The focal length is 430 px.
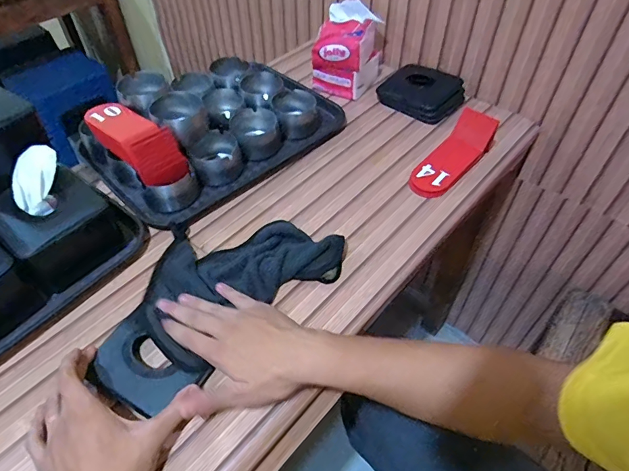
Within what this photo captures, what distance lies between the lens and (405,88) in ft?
2.60

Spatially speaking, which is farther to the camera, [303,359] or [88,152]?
[88,152]

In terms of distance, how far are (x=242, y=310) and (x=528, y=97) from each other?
2.106ft

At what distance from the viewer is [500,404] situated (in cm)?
40.6

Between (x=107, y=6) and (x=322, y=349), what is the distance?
161.5 centimetres

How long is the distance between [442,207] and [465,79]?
1.041 feet

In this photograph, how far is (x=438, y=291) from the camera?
4.085 ft

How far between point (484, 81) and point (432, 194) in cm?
29.7

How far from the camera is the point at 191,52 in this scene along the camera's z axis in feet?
4.60

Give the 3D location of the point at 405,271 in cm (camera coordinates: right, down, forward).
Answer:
(12.0, 4.8, 57.4)

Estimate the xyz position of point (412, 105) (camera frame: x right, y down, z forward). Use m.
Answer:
(0.180, -0.239, 0.794)

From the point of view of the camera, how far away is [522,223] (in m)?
0.96

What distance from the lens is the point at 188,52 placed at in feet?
4.64

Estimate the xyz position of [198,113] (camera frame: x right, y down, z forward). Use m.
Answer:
(-0.182, -0.192, 0.670)

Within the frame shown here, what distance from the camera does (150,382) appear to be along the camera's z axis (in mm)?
449

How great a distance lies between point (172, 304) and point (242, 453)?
0.595 ft

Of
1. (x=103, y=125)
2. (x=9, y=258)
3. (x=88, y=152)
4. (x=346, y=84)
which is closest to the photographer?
(x=9, y=258)

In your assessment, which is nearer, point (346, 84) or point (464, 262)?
point (346, 84)

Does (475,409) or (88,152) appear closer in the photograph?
(475,409)

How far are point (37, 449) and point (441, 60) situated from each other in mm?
876

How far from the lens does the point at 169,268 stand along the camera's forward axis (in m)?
0.55

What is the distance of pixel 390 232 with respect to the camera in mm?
608

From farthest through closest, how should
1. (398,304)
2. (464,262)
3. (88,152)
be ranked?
(398,304) > (464,262) > (88,152)
